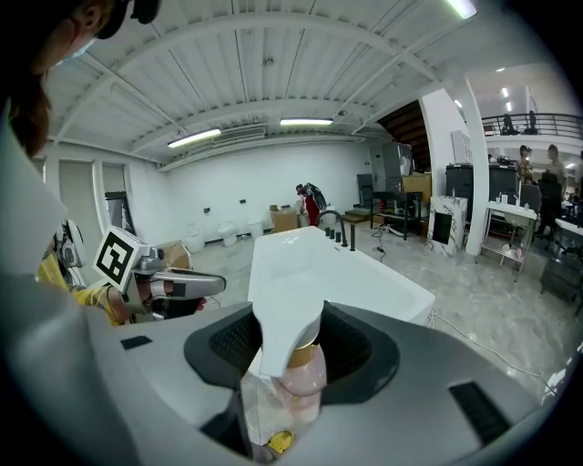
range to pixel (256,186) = 383.6 cm
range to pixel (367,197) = 436.2 cm
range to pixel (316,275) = 142.7 cm
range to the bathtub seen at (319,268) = 141.2 cm
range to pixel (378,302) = 62.9 cm
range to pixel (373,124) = 277.8 cm
